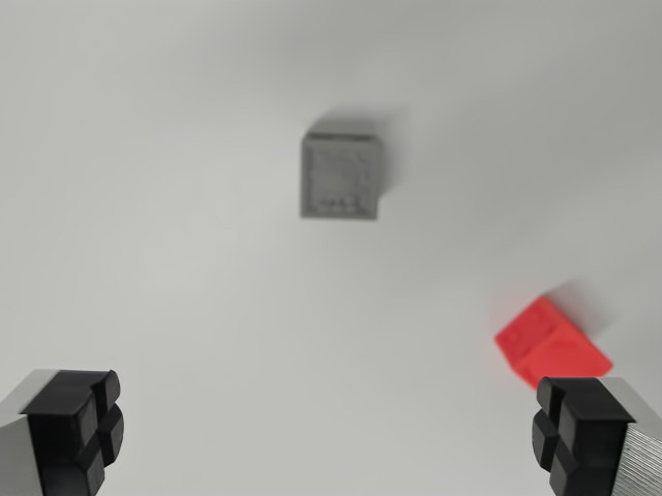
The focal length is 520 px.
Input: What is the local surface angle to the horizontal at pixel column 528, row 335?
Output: 90 degrees
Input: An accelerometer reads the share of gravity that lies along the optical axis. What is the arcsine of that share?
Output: 73 degrees
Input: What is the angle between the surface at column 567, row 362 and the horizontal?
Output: 4 degrees
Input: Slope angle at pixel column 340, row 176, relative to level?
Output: 3 degrees
